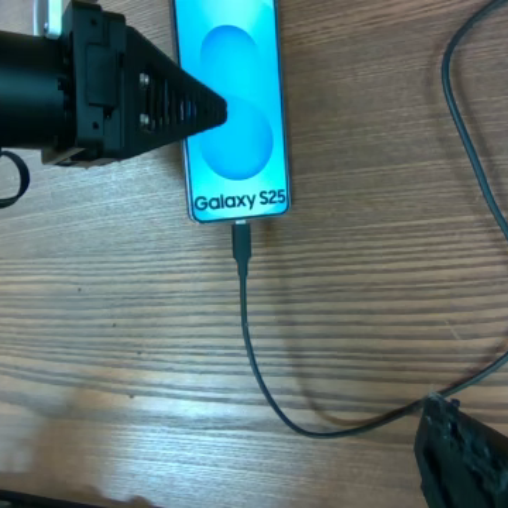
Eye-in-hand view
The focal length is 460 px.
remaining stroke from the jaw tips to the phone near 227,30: 0.25 metres
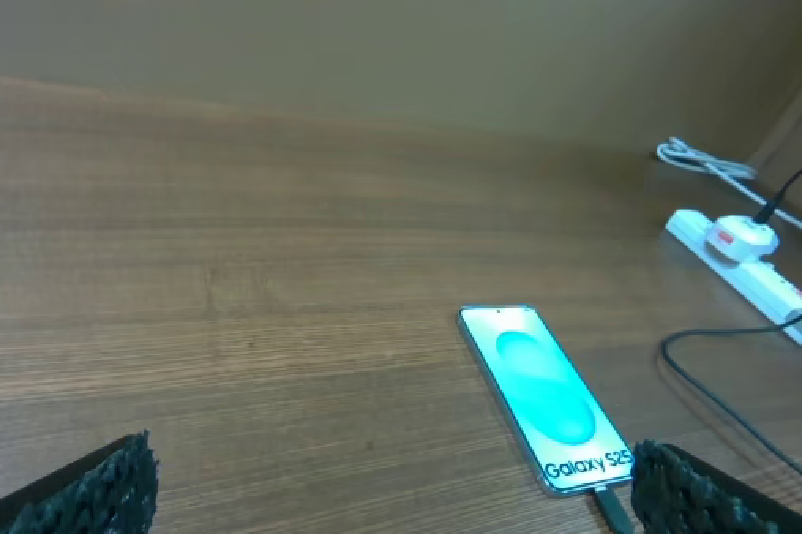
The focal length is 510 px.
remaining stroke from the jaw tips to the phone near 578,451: 0.16 metres
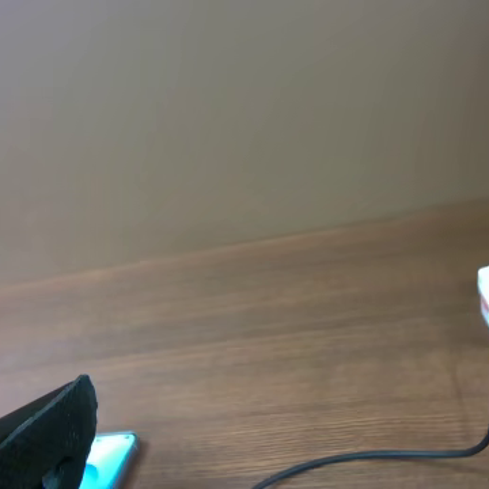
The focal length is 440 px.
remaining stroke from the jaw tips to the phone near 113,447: 0.16 metres
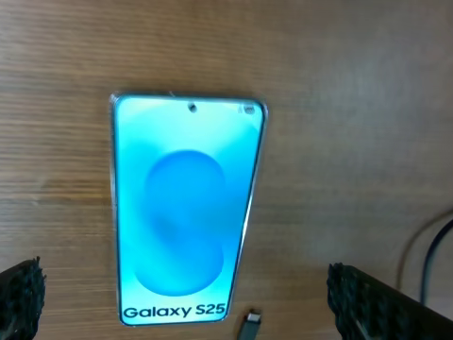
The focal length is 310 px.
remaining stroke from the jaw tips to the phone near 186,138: 0.06 metres
